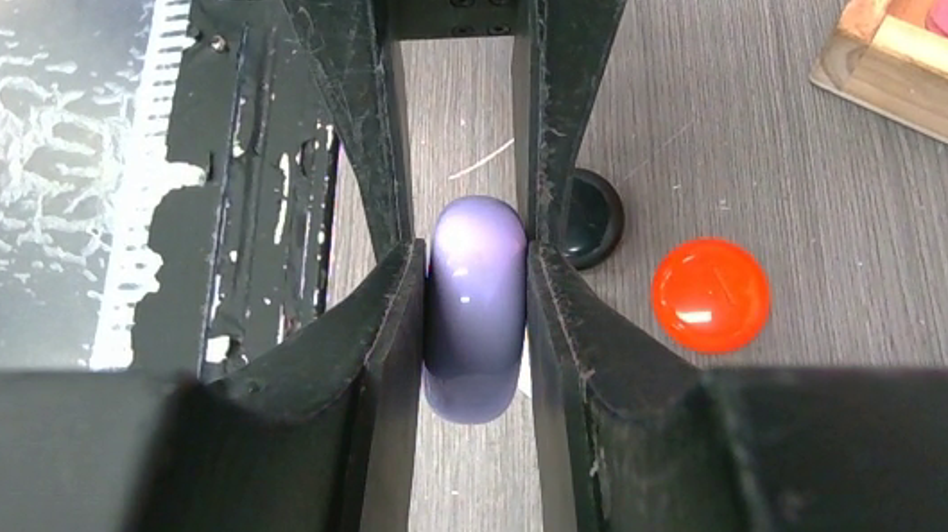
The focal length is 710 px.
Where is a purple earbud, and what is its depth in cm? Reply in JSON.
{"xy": [474, 308], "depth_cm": 13.2}
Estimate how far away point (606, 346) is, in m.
0.09
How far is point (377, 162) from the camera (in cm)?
14.2
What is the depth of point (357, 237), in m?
0.36
